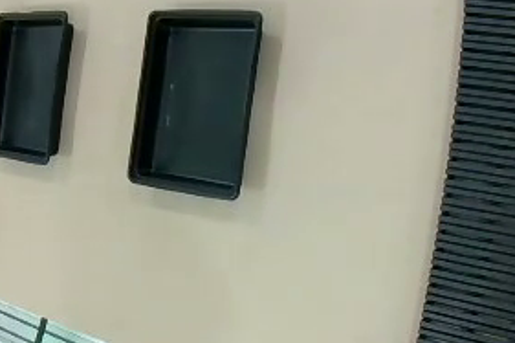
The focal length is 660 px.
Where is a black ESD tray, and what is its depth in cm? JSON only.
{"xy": [189, 143], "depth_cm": 70.3}
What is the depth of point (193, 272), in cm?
71.1
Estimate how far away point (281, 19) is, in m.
0.634
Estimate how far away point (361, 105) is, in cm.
59.7
